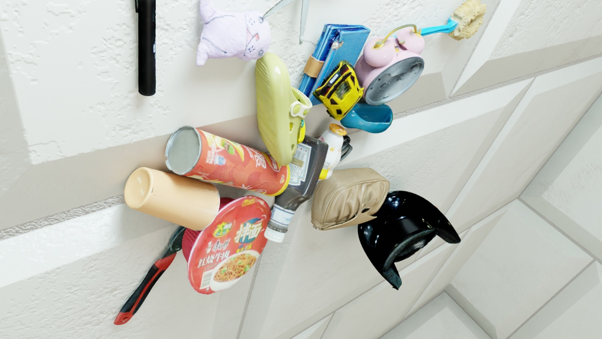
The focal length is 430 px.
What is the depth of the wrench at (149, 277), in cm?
78.1
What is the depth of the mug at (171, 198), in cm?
63.1
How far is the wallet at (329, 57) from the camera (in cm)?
68.4
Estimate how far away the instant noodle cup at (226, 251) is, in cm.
76.2
